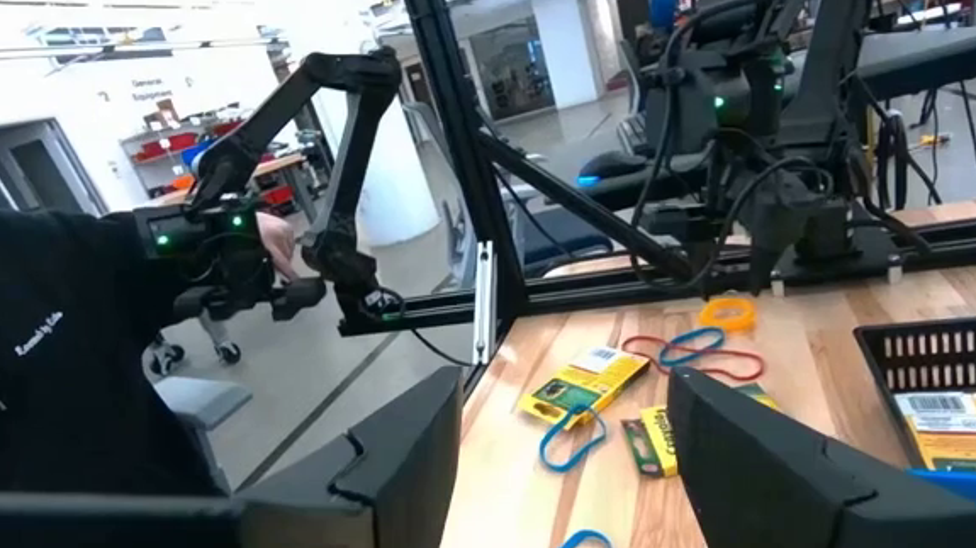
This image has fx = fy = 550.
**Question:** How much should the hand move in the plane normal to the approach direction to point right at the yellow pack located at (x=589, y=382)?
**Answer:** 2.3 inches right, 7.8 inches down

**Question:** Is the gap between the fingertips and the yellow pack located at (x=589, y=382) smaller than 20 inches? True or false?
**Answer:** True

